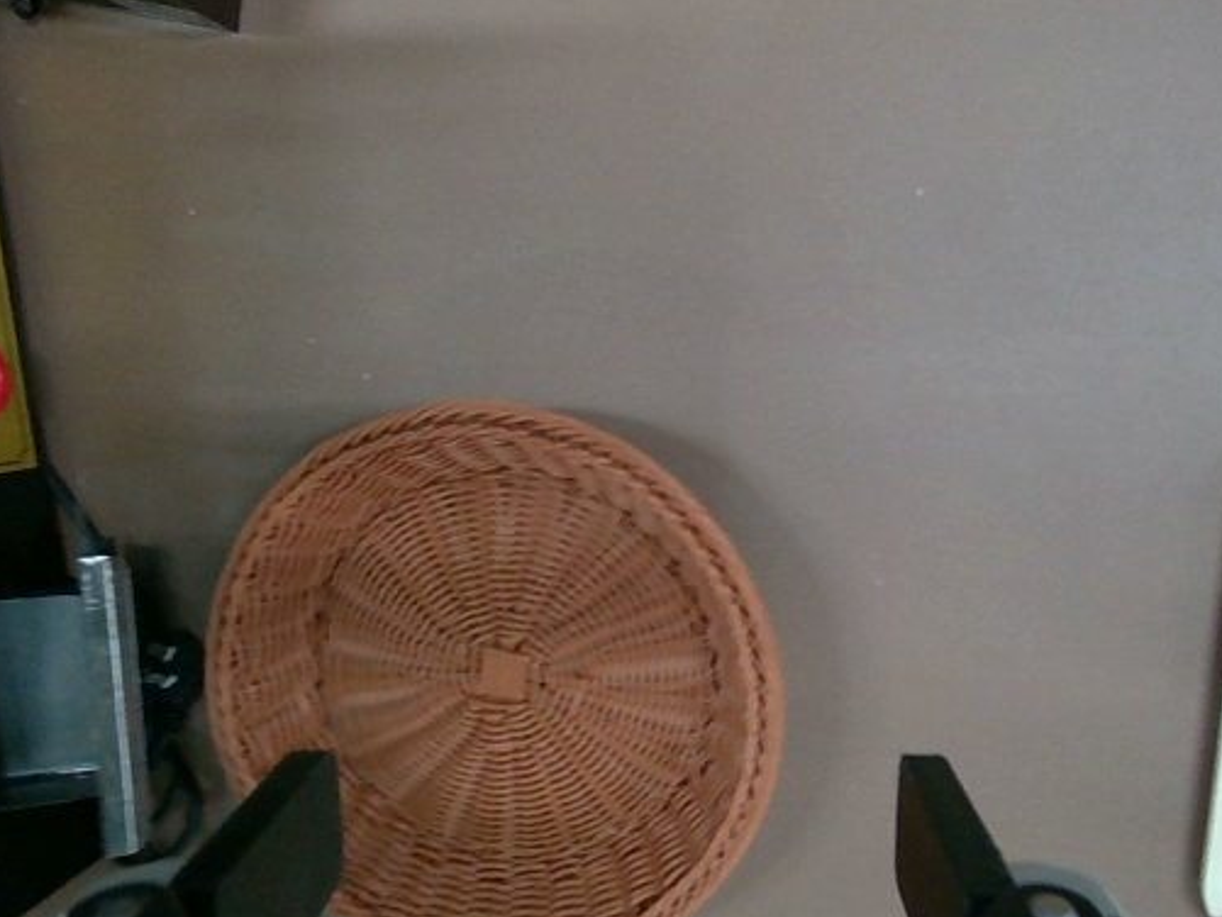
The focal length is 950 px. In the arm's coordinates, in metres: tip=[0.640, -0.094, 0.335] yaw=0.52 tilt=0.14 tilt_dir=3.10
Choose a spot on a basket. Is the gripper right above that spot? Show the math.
Basket: at (481, 606)
Spot straight below the gripper: (745, 502)
Gap right in the image ≈ -0.137 m
Gap up in the image ≈ -0.053 m
Image right, in the arm's axes = (cos(yaw), sin(yaw)) = (cos(0.52), sin(0.52)) = (0.868, 0.497)
Image up, in the arm's axes = (-sin(yaw), cos(yaw)) = (-0.497, 0.868)
Move = gap right * image right + gap up * image up = -0.137 * (0.868, 0.497) + (-0.053) * (-0.497, 0.868) = (-0.093, -0.114) m
Target = tip + move = (0.640, -0.094) + (-0.093, -0.114) = (0.547, -0.208) m
Length of the move = sqrt((-0.093)^2 + (-0.114)^2) = 0.147 m
Lined up (within 0.02 m)? 0.147 >= 0.02, so no
